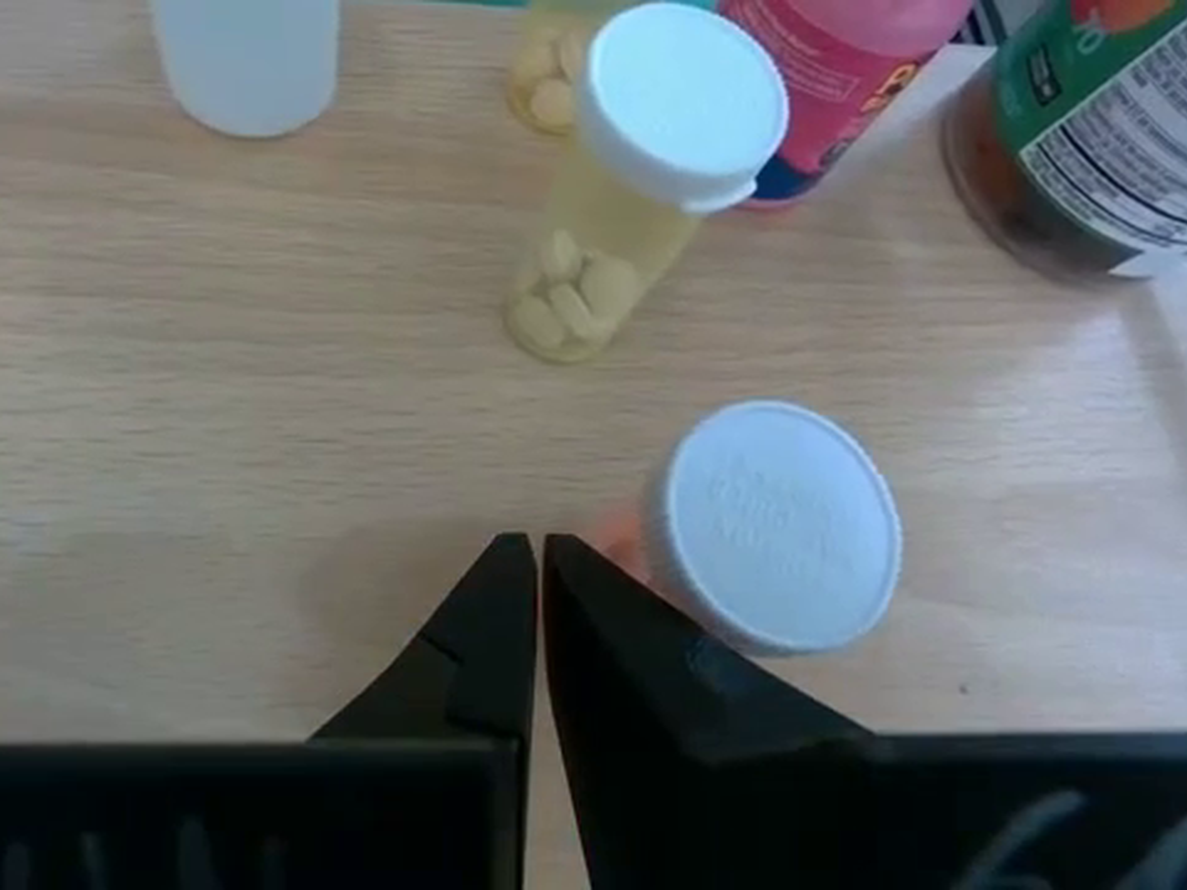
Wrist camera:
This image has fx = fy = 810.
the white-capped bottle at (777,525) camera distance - 8 cm
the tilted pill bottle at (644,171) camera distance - 10 cm
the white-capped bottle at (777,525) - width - 3 cm
